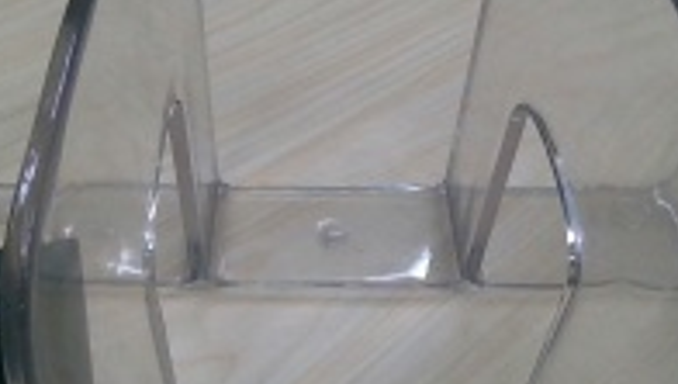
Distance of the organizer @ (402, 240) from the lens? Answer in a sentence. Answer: The organizer @ (402, 240) sits about 24.4 cm away.
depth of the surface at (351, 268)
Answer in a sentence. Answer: It's roughly 23.5 cm from the lens.
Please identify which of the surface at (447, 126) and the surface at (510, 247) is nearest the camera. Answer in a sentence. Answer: The surface at (510, 247) is nearer.
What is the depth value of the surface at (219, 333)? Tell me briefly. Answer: Maybe 21.6 cm.
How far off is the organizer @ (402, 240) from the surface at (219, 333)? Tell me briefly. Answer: Close to 6.7 cm.
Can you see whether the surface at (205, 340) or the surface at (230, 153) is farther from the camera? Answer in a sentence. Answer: The surface at (230, 153) is more distant.
